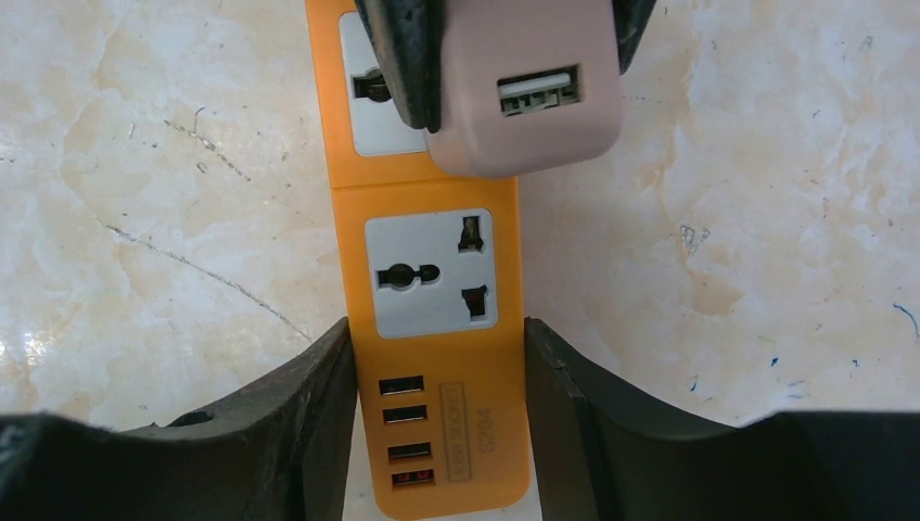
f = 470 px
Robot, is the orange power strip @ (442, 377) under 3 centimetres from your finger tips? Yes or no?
yes
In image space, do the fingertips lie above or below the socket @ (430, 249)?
below
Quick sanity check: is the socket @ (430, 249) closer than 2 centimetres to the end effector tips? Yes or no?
no
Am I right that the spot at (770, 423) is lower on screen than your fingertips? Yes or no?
yes
